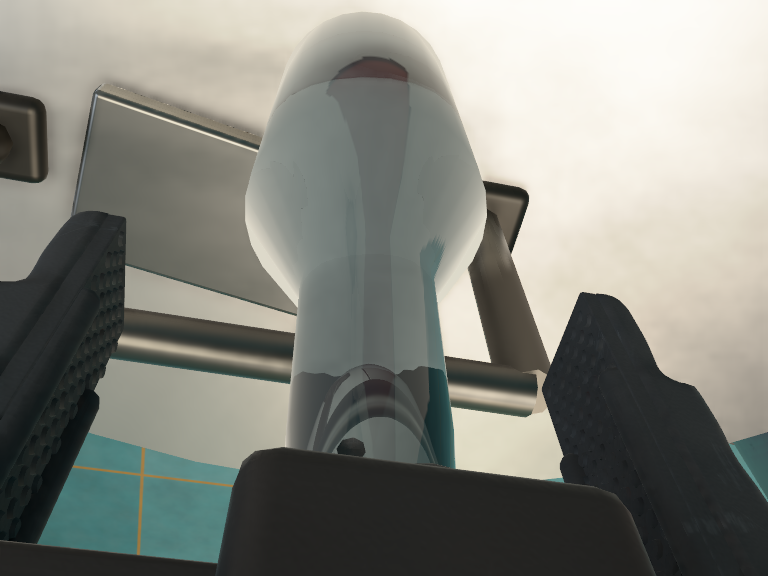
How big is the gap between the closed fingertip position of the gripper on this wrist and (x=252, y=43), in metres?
0.188

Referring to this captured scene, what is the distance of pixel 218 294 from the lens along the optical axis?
1.212 feet

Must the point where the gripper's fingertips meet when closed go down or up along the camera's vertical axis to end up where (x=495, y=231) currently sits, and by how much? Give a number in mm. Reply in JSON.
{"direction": "up", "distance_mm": 30}

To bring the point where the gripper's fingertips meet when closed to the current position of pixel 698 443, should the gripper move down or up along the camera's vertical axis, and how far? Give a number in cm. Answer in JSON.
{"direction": "down", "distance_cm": 2.1}

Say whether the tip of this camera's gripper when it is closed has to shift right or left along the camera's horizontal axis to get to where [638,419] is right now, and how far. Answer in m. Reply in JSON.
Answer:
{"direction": "right", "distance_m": 0.050}

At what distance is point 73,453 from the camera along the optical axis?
0.399 ft

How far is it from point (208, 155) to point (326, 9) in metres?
0.079

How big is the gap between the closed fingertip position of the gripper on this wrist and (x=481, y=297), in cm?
13.2

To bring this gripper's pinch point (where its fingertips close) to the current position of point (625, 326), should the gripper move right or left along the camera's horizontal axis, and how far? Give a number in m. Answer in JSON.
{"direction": "right", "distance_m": 0.056}

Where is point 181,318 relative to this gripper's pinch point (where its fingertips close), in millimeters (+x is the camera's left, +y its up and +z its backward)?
(55, -5, -66)

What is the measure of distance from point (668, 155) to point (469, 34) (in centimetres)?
11.0

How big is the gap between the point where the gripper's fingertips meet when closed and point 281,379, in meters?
0.075

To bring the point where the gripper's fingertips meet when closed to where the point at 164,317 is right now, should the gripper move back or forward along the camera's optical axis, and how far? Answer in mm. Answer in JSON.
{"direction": "forward", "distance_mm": 64}

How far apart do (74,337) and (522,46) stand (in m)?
0.249

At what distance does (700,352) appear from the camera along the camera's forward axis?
398 mm

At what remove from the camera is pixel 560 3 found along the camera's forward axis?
30.0 cm

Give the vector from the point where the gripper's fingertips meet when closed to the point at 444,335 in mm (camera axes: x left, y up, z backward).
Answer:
(-39, -21, -229)

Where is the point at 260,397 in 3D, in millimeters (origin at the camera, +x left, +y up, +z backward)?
(69, -61, -406)

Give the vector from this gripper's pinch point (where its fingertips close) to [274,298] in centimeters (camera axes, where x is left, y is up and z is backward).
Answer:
(4.6, 0.0, -19.7)

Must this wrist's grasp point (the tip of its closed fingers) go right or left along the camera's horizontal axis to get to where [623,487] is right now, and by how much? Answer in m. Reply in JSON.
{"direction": "right", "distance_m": 0.048}
